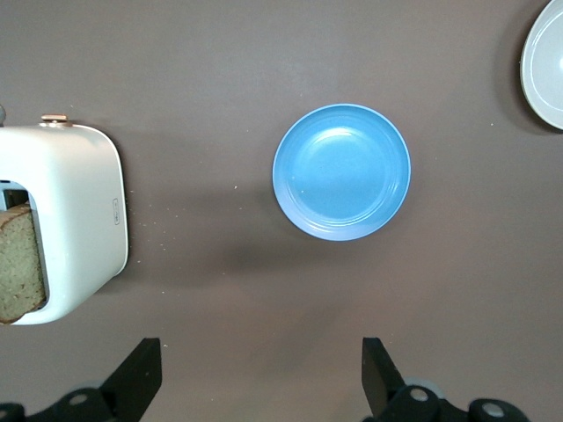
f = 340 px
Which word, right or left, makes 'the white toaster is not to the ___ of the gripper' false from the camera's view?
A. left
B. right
A. left
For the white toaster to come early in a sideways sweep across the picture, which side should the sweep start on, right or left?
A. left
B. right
A. left
